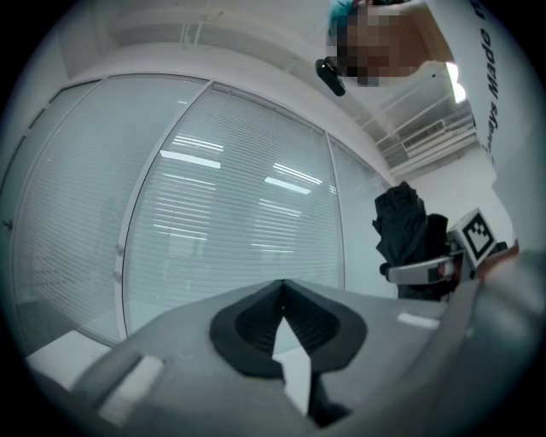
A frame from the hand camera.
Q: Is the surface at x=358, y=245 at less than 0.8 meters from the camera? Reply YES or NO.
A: NO
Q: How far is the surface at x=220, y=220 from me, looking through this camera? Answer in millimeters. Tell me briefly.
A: The surface at x=220, y=220 is at a depth of 483 millimeters.
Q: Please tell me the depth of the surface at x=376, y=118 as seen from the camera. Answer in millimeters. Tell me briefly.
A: The distance between the lens and the surface at x=376, y=118 is 1999 millimeters.
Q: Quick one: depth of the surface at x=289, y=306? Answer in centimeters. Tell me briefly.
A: The z-distance from the camera to the surface at x=289, y=306 is 9.2 centimeters.
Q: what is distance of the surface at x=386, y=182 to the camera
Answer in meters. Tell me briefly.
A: From where the picture was taken, the surface at x=386, y=182 is about 2.137 meters away.
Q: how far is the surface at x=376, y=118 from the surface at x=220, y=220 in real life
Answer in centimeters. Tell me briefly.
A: The 3D distance between the surface at x=220, y=220 and the surface at x=376, y=118 comes to 368.1 centimeters.
